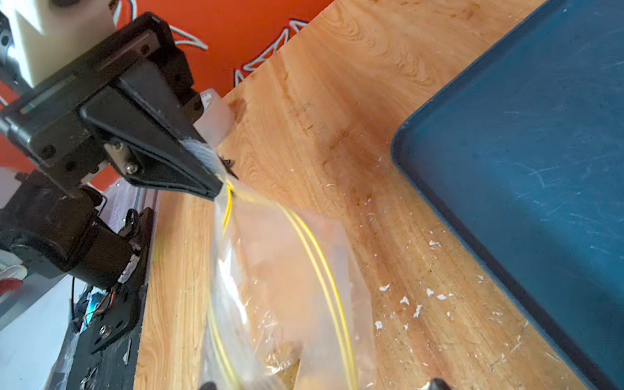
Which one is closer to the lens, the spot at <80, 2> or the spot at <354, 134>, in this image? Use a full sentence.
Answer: Of the spot at <354, 134> and the spot at <80, 2>, the one nearer the lens is the spot at <80, 2>.
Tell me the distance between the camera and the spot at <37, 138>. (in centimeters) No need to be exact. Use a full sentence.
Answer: From the look of it, the spot at <37, 138> is 17 cm from the camera.
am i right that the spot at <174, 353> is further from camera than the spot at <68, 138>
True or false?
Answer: True.
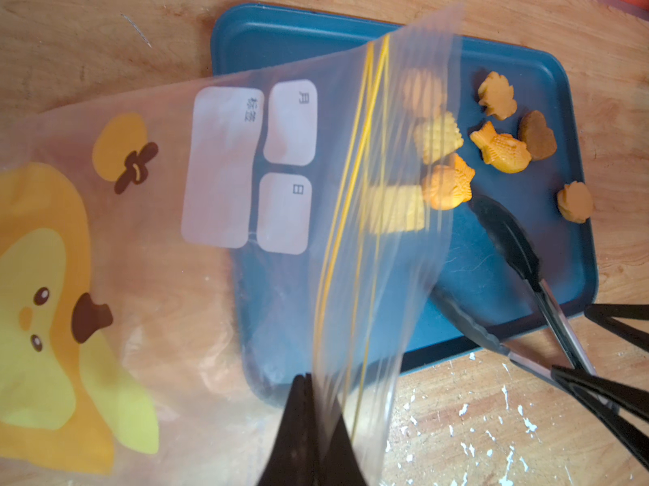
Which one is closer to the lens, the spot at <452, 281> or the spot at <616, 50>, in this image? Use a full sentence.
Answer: Of the spot at <616, 50> and the spot at <452, 281>, the one nearer the lens is the spot at <452, 281>.
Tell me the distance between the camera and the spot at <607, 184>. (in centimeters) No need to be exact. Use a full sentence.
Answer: From the look of it, the spot at <607, 184> is 35 cm from the camera.
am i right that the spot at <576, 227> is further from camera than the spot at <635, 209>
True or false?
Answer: False.
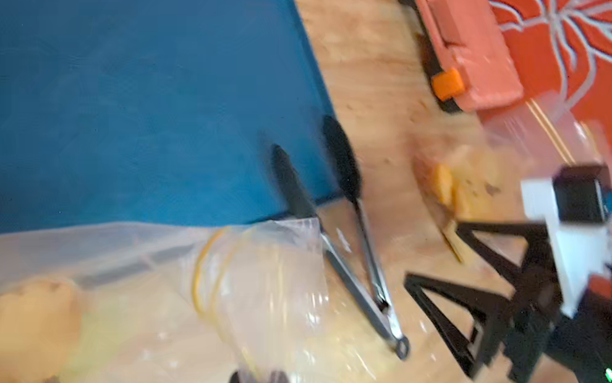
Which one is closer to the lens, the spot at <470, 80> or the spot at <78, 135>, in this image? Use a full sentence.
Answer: Of the spot at <78, 135> and the spot at <470, 80>, the one nearer the lens is the spot at <78, 135>.
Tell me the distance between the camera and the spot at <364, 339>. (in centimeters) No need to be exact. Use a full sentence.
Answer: From the look of it, the spot at <364, 339> is 42 cm from the camera.
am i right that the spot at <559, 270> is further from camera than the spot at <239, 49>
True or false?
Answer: False.
